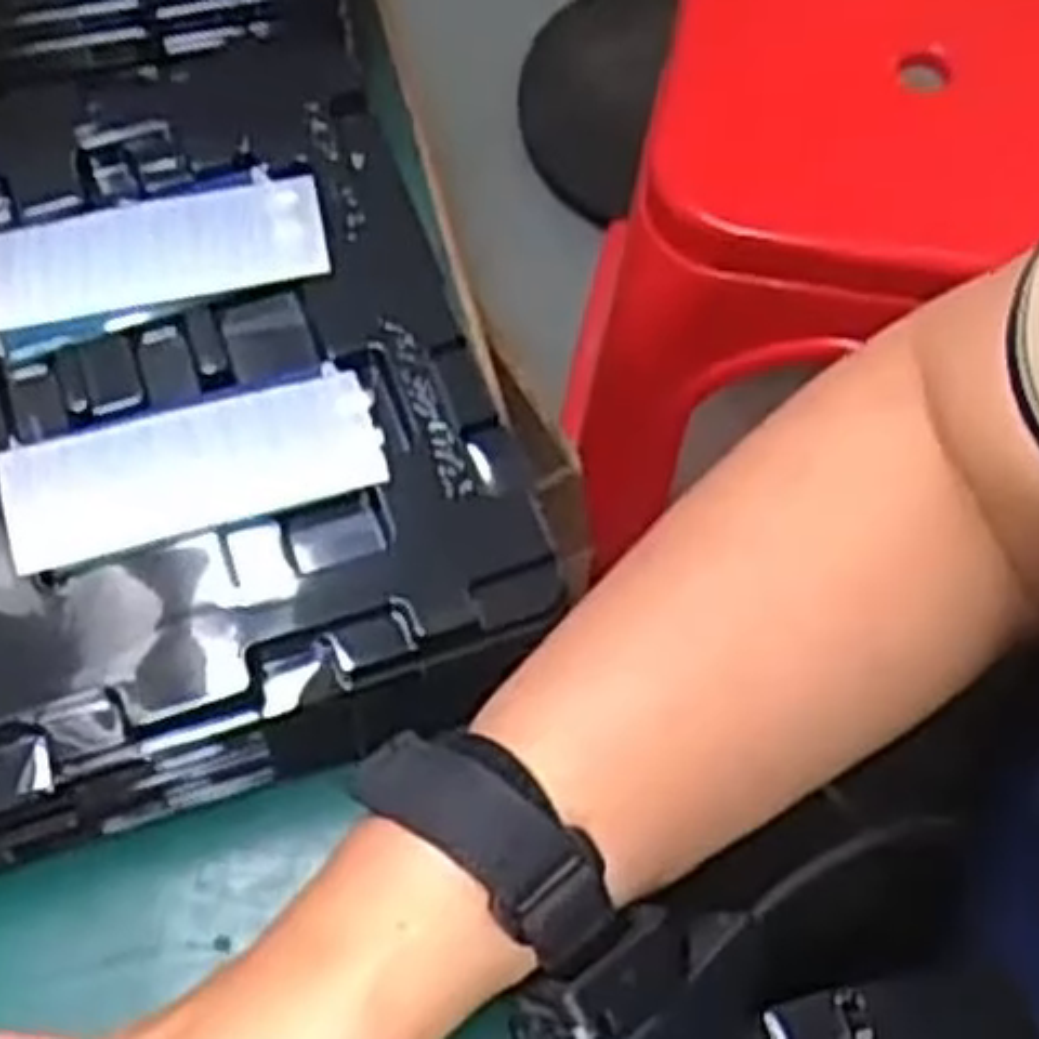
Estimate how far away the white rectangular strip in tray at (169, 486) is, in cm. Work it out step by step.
Edge pixels: (4, 524), (380, 430)
Real size ≈ 10.6 cm
Apparent size = √((380 - 4)² + (524 - 430)²) = 388 px
Focal length ≈ 1540 px
Distance from the camera = focal length · real size / apparent size = 1540 · 10.6 / 388 = 42.1 cm
